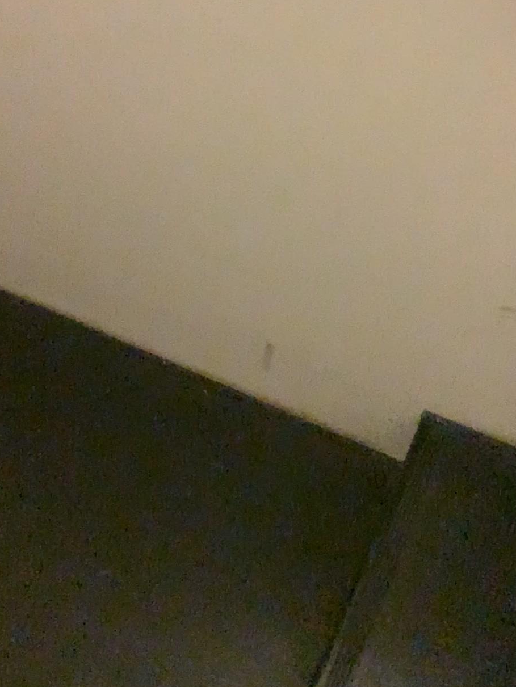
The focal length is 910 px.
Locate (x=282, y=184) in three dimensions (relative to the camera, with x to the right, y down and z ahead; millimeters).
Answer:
(33, -212, 1205)

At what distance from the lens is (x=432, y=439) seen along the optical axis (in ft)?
4.78

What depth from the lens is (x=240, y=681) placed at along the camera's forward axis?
1.39m

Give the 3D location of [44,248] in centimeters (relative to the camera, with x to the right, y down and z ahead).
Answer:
(-38, -17, 161)

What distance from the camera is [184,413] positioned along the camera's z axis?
1644 millimetres

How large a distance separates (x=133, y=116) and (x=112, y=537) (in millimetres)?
691

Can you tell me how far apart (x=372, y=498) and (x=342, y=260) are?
1.53 ft

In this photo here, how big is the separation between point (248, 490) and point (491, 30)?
0.91 m

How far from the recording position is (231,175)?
1.24 m

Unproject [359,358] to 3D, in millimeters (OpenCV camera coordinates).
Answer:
(159, 23, 1434)

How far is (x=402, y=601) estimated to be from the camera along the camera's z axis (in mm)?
1277

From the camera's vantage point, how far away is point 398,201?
3.72 ft

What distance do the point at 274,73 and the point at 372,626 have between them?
0.74 meters

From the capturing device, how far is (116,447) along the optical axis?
1603mm

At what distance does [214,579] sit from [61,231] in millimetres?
627

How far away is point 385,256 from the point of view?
123 cm

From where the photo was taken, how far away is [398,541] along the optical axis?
133 cm
